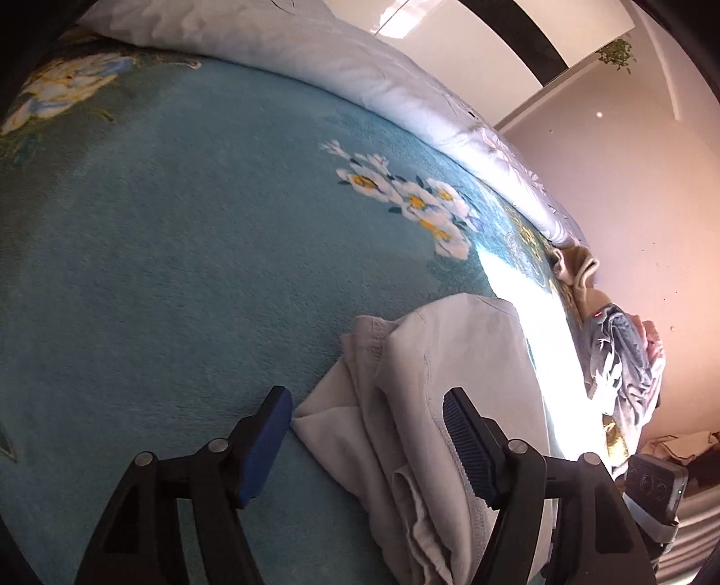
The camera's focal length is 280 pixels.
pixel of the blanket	(157, 234)
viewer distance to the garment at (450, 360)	15.3 centimetres.
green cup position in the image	Green cup not found.
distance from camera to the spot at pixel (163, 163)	12.4 centimetres.
